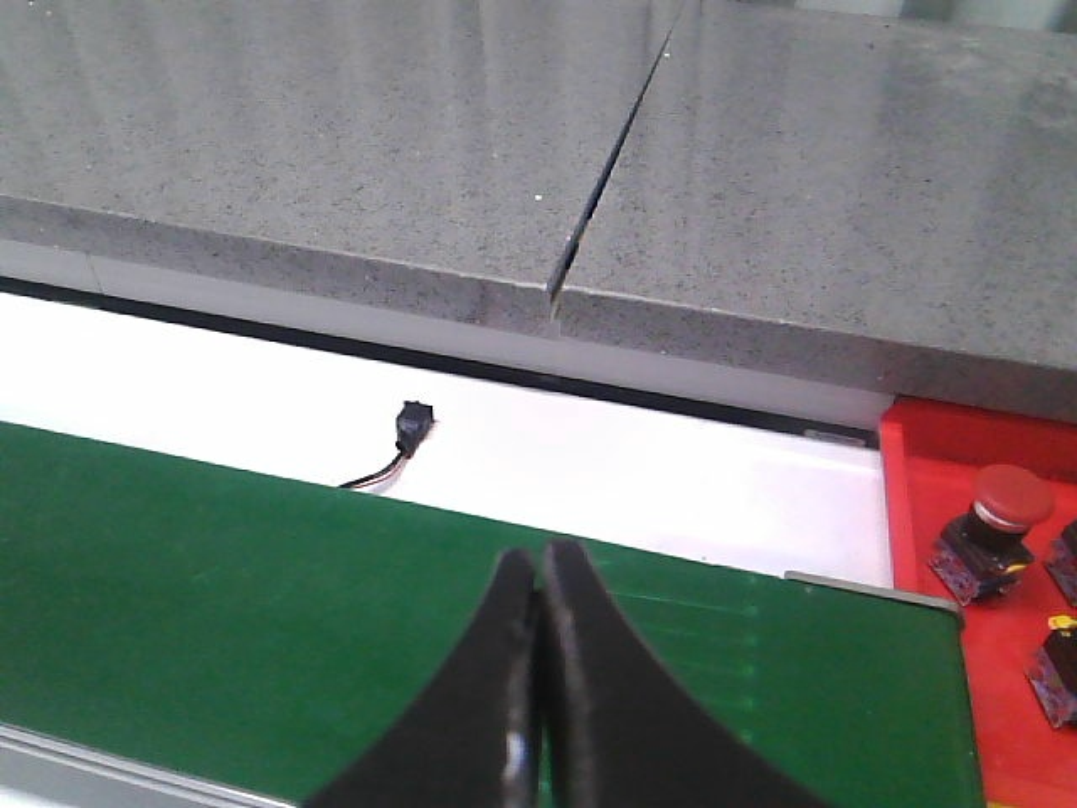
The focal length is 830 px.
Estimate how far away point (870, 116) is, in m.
0.717
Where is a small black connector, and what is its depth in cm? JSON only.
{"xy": [416, 416], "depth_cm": 54.5}
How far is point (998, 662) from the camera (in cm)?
42.8
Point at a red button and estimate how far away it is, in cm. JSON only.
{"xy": [1012, 492], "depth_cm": 41.4}
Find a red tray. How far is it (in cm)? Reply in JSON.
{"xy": [936, 445], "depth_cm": 52.8}
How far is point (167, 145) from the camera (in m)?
0.652
